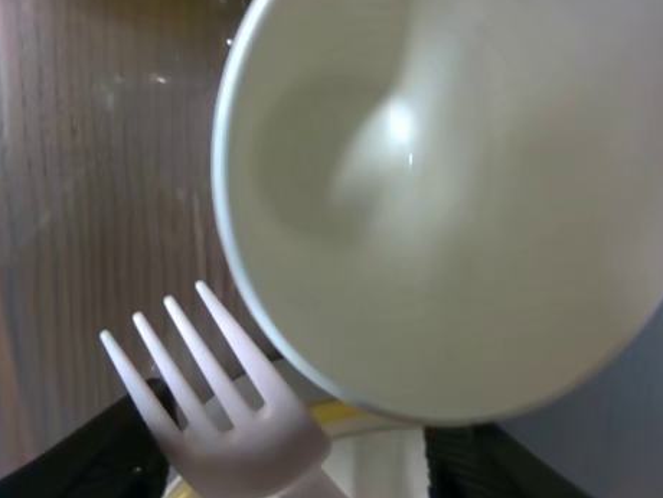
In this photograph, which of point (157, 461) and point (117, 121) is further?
point (117, 121)

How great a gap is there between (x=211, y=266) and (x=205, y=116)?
46 millimetres

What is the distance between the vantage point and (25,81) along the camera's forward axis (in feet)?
0.397

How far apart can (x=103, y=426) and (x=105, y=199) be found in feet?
0.277

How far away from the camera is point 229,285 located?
15.1 cm

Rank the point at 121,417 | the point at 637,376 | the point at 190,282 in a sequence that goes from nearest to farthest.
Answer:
the point at 121,417, the point at 190,282, the point at 637,376

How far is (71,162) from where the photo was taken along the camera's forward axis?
0.422ft

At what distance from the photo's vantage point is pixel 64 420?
14.5 cm

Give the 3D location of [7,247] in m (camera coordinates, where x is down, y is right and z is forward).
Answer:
(0.000, -0.094, 0.128)

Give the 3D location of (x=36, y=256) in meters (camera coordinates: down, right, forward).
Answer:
(0.002, -0.087, 0.131)

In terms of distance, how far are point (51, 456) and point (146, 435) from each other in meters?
0.019

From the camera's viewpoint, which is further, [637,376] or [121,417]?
[637,376]

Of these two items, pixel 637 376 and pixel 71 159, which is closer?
pixel 71 159

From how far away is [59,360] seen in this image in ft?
0.460

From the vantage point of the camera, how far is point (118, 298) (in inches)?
5.57

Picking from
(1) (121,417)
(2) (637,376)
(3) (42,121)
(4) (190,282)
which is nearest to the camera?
(1) (121,417)

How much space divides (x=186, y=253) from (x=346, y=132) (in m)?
0.062

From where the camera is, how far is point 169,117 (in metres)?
0.134

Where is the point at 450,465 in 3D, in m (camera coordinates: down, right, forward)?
(0.037, 0.020, 0.082)

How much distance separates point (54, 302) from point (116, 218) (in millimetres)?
32

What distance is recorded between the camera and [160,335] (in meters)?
0.147

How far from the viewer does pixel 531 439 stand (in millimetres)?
209

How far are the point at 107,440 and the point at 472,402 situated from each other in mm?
56
